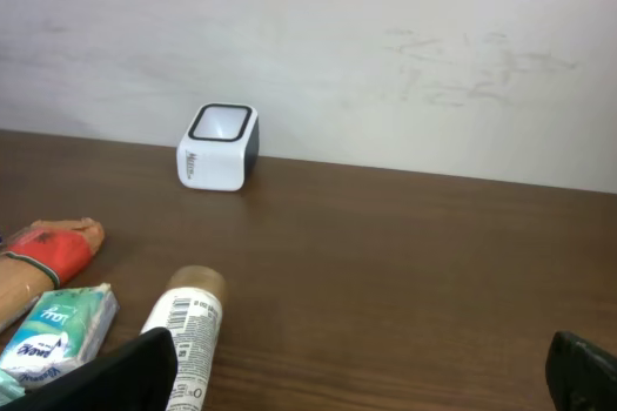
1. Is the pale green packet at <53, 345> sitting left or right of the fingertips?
That's left.
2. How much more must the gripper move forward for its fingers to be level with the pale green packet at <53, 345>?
About 5 in.
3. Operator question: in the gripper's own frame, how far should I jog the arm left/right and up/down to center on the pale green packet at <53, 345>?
It's 8 in left and 5 in down.
